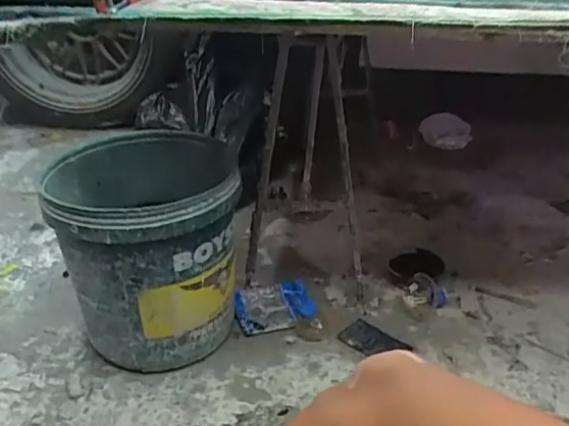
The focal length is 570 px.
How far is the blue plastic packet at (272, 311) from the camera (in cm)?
111.4
